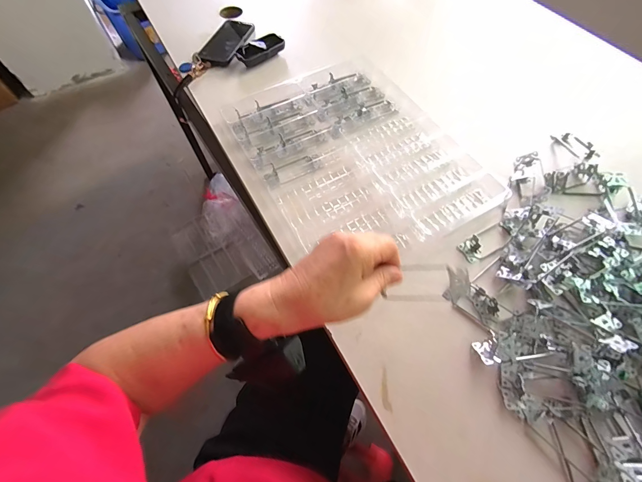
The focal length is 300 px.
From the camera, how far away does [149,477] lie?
69.1 centimetres

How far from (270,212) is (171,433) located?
0.64 m

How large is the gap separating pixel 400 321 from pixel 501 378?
0.449ft

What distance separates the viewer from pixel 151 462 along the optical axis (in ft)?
2.30

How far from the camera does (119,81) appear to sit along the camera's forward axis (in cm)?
174.1

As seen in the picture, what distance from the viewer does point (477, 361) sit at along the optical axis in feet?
1.27

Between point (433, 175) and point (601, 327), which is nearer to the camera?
point (601, 327)

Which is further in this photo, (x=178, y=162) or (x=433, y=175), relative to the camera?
(x=178, y=162)

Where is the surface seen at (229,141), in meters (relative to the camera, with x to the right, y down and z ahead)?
(-0.169, -0.185, 0.558)

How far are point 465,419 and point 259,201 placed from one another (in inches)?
16.38

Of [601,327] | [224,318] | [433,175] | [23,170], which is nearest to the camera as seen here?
[224,318]

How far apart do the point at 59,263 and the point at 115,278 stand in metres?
0.21

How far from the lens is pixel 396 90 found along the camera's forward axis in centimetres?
61.3

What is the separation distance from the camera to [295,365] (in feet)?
0.94

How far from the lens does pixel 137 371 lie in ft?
0.92

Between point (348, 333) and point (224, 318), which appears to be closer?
point (224, 318)

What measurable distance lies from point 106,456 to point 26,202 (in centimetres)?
168.5

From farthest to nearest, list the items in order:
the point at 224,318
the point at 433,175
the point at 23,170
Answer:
1. the point at 23,170
2. the point at 433,175
3. the point at 224,318

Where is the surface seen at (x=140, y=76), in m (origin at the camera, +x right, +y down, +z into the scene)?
(-1.048, -0.954, 1.748)

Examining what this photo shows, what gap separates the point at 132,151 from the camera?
1519 millimetres

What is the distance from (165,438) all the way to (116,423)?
63.1 cm

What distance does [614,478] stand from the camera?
0.32m

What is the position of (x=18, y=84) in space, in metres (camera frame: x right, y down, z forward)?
(-1.608, -0.835, 1.603)
